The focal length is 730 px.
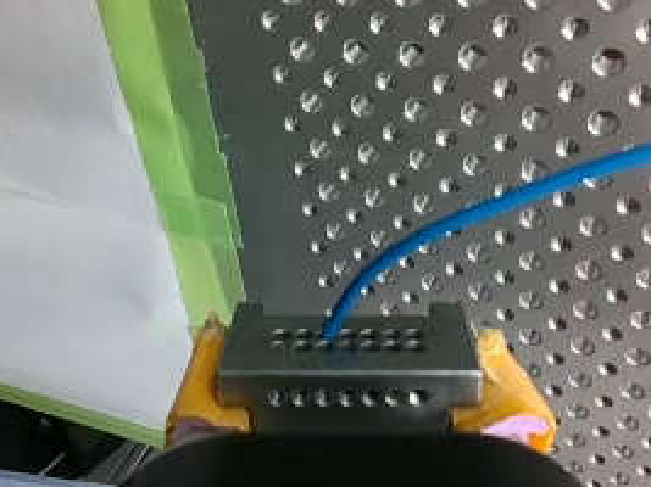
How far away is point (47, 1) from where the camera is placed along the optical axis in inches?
11.57

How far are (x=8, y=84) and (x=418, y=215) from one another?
20.2cm

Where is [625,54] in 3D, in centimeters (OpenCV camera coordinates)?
(8.6, -5.4, 21.1)

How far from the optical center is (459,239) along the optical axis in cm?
28.0

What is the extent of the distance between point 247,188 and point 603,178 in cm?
14.2

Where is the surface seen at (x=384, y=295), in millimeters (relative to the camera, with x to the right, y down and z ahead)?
(25, 23, 317)

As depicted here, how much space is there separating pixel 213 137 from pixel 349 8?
0.287 ft

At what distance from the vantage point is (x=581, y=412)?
1.037 ft

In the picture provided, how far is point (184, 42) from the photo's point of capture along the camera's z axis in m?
0.274

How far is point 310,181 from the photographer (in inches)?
11.52

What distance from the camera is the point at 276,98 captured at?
0.273 m

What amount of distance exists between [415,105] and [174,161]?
0.384 feet

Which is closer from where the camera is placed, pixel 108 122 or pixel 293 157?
pixel 293 157

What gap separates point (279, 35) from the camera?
10.05 inches

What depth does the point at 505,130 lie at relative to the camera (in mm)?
242

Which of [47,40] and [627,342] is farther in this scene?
[47,40]

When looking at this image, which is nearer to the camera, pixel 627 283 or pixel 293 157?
pixel 627 283
